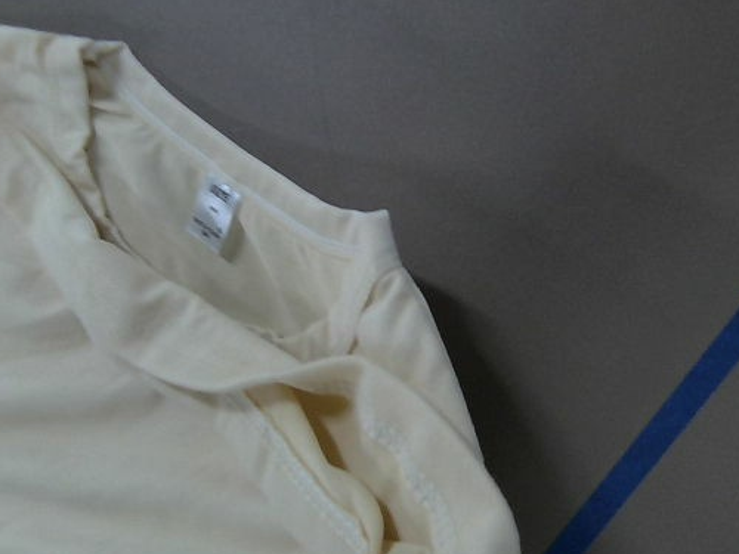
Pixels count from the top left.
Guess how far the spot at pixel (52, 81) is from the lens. Roughly 28.0 cm.
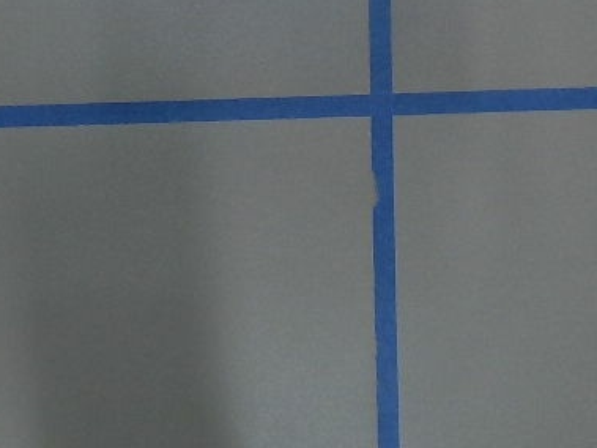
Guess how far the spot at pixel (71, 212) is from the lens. Roughly 33.4 cm.
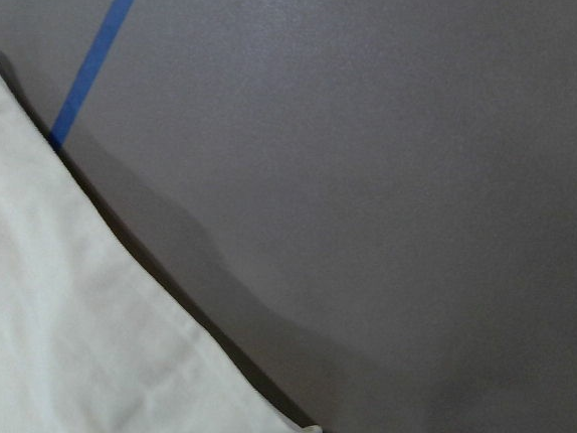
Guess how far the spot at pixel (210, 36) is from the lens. Roughly 18.5 cm.
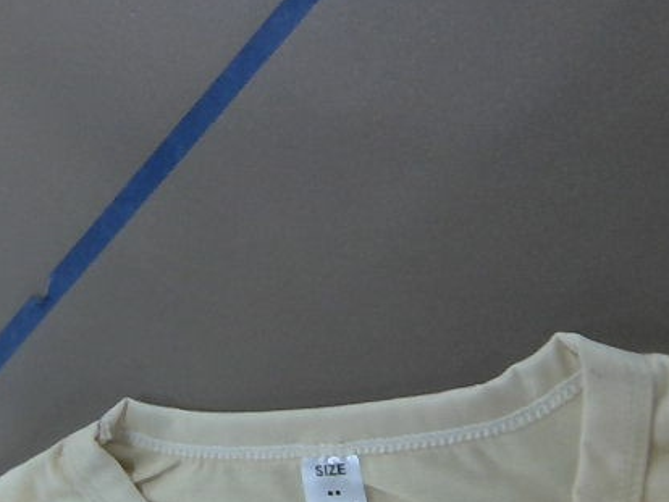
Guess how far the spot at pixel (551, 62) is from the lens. Roughly 23.0 cm.
